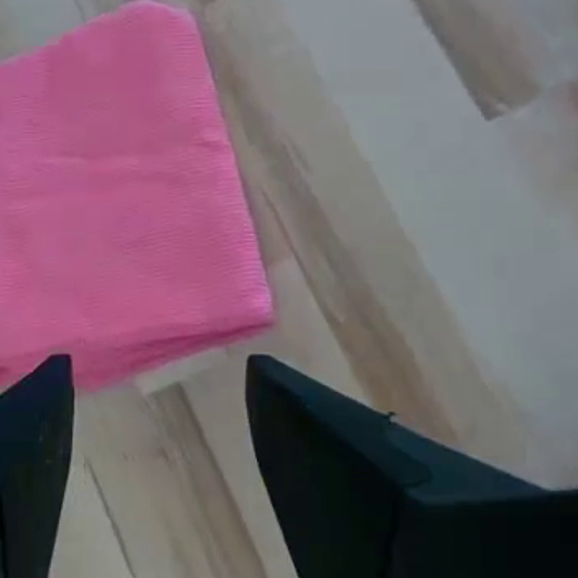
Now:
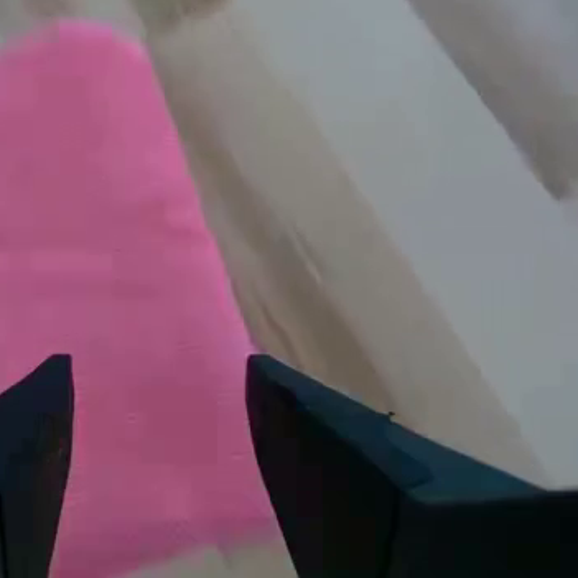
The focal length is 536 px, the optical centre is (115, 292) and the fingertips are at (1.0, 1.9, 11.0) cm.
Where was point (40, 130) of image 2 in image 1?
[120, 78]
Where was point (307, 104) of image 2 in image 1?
[308, 51]
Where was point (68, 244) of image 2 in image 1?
[135, 152]
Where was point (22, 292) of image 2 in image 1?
[105, 183]
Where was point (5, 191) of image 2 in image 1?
[97, 119]
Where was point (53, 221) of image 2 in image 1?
[126, 138]
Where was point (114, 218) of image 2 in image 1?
[166, 134]
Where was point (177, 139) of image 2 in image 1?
[212, 83]
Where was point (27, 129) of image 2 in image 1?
[112, 77]
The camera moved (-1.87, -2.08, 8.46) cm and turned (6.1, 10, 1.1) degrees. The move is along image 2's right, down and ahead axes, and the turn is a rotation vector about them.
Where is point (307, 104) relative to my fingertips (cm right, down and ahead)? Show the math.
Same point in image 1: (308, 51)
Lens distortion: small
With the camera's turn undone = (308, 51) rotated by (-6.1, -10, -1.1) degrees = (198, 123)
Shift in x = 198 − 307 = -109 px
Pixels from centre = 198 − 115 = 83 px
Depth = (focal length × move right − pixels from centre × move ahead) / shift = (536 × (-1.87) − 83 × 8.46) / (-109) = (-1002.32 − 702.18) / (-109) = -1704.5 / (-109) = 15.6 cm
Right of the camera = (x − centre x) × depth / focal length = (307 − 115) × 15.6 / 536 = 5.6 cm
Down from the camera = (y − centre y) × depth / focal length = (104 − 292) × 15.6 / 536 = -5.5 cm
From the fingertips = (right, down, depth) − fingertips = (5.6, -5.5, 15.6) − (1.0, 1.9, 11.0) = (4.6, -7.4, 4.6) cm
Between the fingers? no
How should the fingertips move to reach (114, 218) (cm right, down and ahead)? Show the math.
Same point in image 1: (166, 134)
Lens distortion: small
With the camera's turn undone = (166, 134) rotated by (-6.1, -10, -1.1) degrees = (70, 195)
Shift in x = 70 − 114 = -44 px
Pixels from centre = 70 − 115 = -45 px
Depth = (focal length × move right − pixels from centre × move ahead) / shift = (536 × (-1.87) − (-45) × 8.46) / (-44) = (-1002.32 − (-380.7)) / (-44) = -621.62 / (-44) = 14.1 cm
Right of the camera = (x − centre x) × depth / focal length = (114 − 115) × 14.1 / 536 = 0.0 cm
Down from the camera = (y − centre y) × depth / focal length = (218 − 292) × 14.1 / 536 = -1.9 cm
From the fingertips = (right, down, depth) − fingertips = (0.0, -1.9, 14.1) − (1.0, 1.9, 11.0) = (-1.0, -3.8, 3.1) cm
Between the fingers? no
